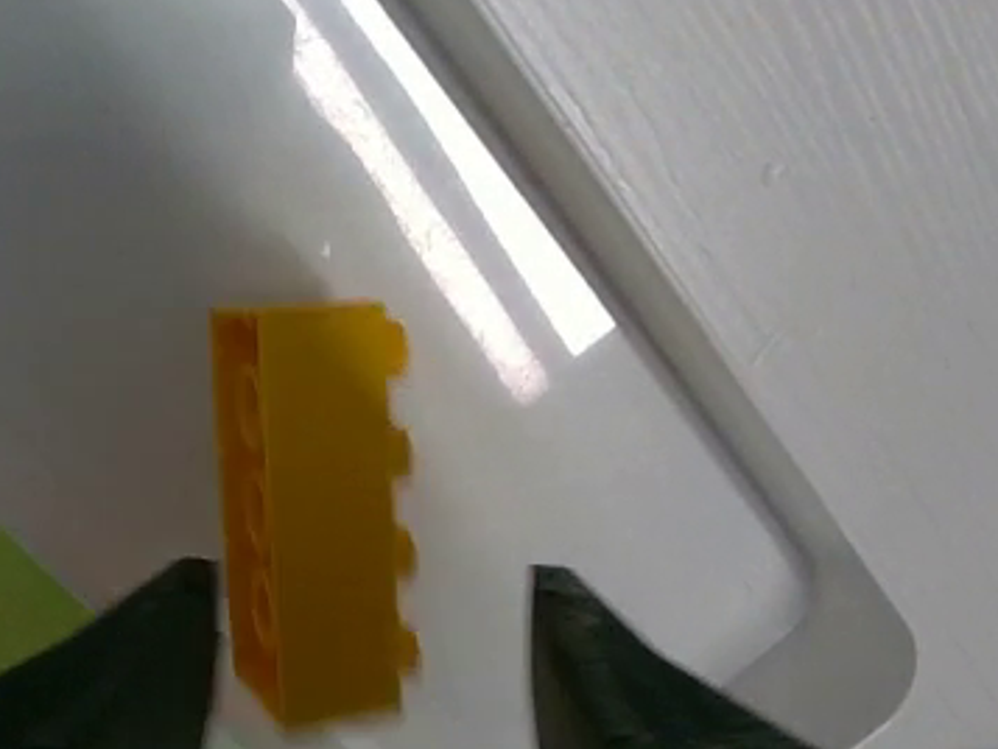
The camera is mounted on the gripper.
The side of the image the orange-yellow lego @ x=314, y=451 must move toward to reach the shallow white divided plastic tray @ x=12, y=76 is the left.
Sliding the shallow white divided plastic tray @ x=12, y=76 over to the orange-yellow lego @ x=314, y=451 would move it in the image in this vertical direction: down.
